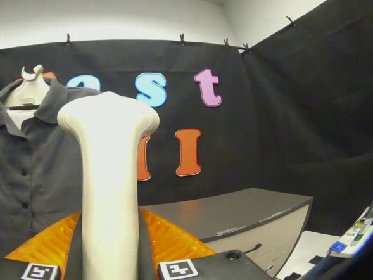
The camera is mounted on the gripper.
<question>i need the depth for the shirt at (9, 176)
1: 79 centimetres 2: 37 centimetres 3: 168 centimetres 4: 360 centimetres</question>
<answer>2</answer>
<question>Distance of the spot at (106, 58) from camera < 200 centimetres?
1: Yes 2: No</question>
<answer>1</answer>
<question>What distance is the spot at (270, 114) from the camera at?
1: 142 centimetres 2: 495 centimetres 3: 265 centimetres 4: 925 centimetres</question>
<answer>1</answer>
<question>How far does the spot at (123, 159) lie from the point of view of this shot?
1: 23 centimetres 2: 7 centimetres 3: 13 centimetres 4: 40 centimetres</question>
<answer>3</answer>
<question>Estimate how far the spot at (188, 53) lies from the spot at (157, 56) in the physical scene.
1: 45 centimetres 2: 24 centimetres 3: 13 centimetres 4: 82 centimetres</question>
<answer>2</answer>
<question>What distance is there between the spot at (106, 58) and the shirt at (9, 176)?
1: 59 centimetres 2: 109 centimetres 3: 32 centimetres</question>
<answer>2</answer>
